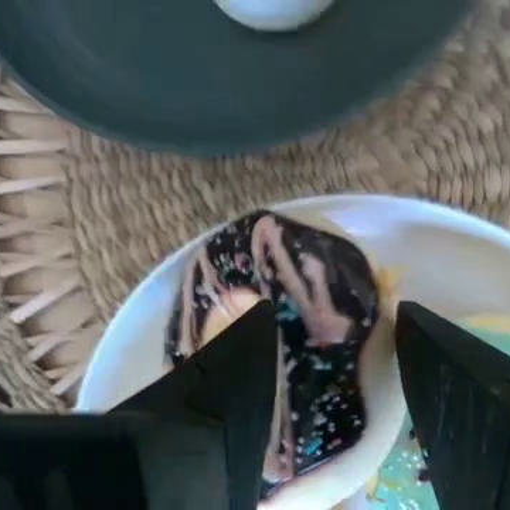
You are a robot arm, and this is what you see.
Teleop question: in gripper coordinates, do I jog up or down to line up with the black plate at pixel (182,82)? Up
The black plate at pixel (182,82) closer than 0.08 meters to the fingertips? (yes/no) No
